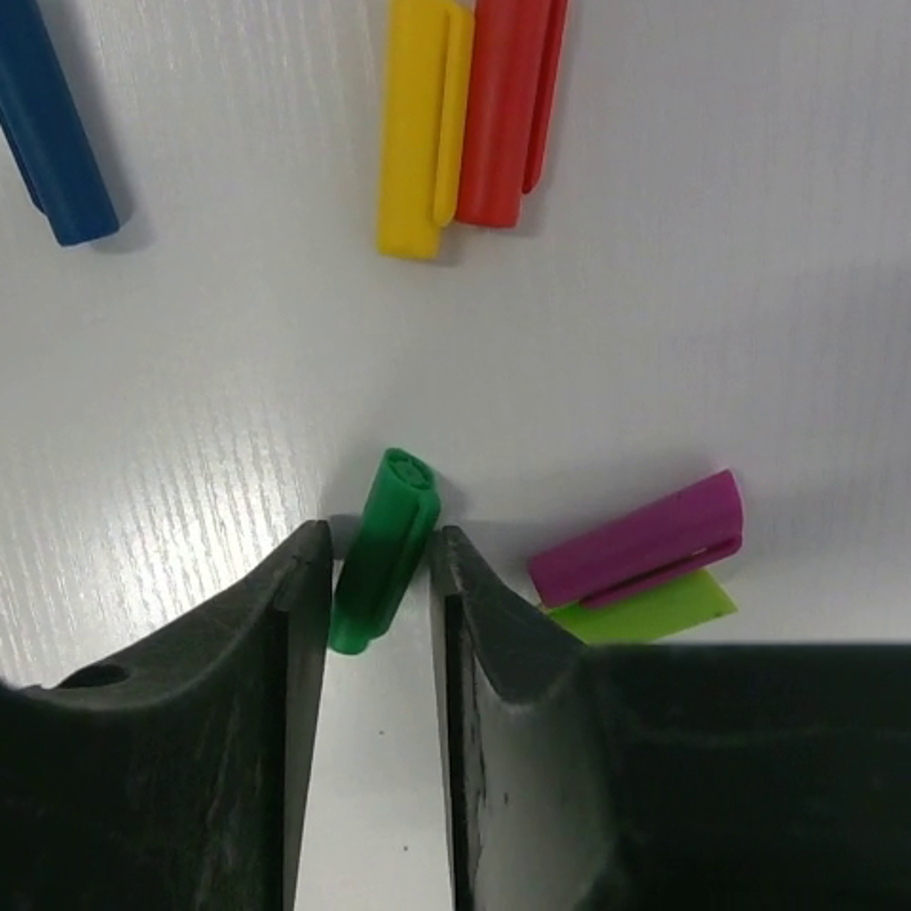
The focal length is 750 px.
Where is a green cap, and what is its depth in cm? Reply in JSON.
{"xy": [401, 513], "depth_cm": 14.0}
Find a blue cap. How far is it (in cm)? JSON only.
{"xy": [8, 42], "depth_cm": 11.7}
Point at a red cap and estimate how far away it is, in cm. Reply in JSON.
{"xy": [519, 33], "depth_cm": 11.3}
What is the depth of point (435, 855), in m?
0.177
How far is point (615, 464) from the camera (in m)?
0.143
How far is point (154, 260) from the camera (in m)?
0.135
